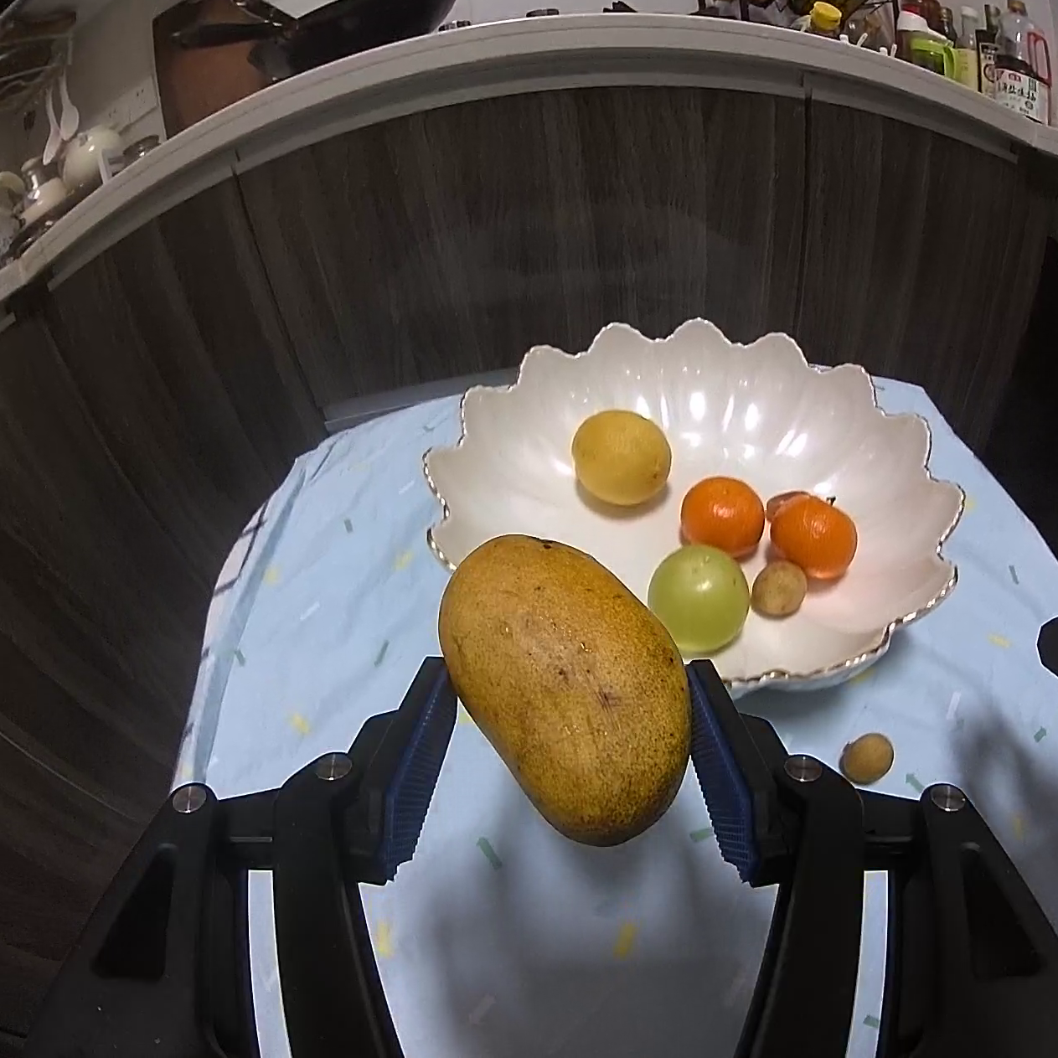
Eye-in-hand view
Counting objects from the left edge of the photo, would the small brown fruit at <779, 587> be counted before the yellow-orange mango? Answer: no
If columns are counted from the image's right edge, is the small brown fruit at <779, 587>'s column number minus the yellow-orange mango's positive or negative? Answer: negative
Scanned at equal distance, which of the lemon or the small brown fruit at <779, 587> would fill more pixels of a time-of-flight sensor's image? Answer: the lemon
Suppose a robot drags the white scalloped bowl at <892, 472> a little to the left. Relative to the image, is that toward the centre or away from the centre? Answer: toward the centre
